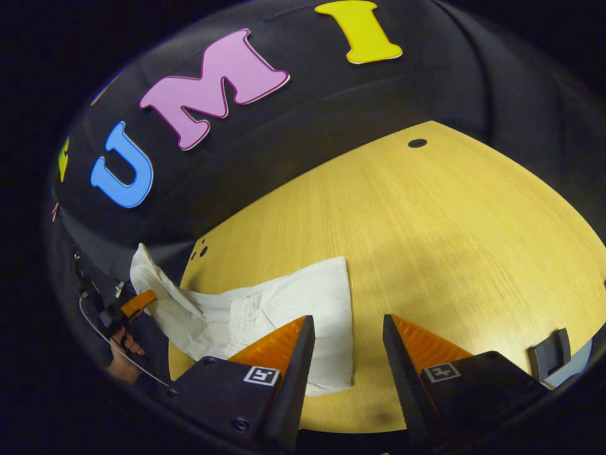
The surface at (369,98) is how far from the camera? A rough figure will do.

Around 44 centimeters.

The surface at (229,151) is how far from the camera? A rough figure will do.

Around 56 centimeters.

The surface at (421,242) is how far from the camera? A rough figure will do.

Around 27 centimeters.

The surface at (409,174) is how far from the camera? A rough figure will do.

Around 39 centimeters.

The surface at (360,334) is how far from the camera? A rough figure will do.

Around 23 centimeters.

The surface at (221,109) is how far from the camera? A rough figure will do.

Around 43 centimeters.

